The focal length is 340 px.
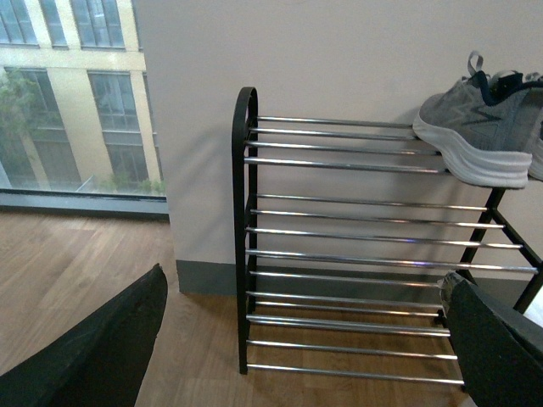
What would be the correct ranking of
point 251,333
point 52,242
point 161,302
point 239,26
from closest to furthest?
point 161,302, point 239,26, point 251,333, point 52,242

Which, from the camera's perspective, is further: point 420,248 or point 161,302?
point 420,248

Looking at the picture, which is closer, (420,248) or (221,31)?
(221,31)

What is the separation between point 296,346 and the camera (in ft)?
2.215

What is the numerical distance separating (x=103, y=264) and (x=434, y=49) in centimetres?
90.8

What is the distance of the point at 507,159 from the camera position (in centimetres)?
34.4

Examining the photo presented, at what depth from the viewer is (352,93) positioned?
0.524 m

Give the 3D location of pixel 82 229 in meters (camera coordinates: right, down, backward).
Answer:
(-0.609, 0.069, -1.084)

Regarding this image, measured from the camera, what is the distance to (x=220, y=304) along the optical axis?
776 millimetres

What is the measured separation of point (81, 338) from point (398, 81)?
1.788 feet

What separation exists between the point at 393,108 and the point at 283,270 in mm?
401

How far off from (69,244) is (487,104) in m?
1.085

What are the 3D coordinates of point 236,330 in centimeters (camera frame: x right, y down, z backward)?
(-7.5, 26.0, -71.8)

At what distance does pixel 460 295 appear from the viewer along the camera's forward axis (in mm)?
90

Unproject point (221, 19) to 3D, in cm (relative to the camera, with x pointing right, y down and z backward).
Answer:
(-7.3, -27.2, -48.6)

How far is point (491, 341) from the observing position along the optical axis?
7.8cm

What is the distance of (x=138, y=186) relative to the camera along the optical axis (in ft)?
4.094

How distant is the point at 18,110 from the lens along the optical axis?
1.118 metres

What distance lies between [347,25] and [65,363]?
1.724 feet

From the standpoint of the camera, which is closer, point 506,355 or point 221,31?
point 506,355

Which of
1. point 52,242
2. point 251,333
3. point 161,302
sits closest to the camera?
point 161,302

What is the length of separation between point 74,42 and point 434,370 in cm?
124.6

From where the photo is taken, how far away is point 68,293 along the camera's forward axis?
0.823m
